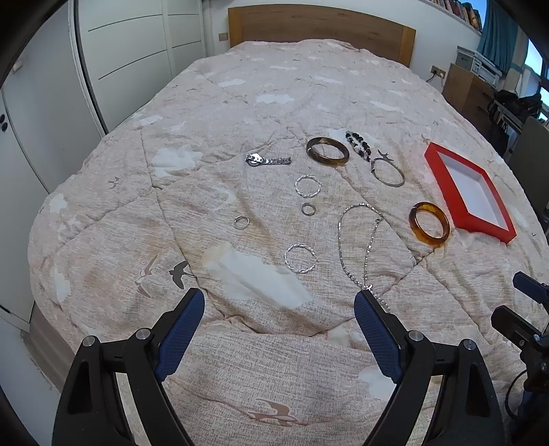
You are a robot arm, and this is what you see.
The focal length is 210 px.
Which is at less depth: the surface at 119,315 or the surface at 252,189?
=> The surface at 119,315.
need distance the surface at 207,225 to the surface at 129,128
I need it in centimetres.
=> 47.1 cm.
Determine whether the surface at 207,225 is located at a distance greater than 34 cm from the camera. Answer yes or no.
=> No.
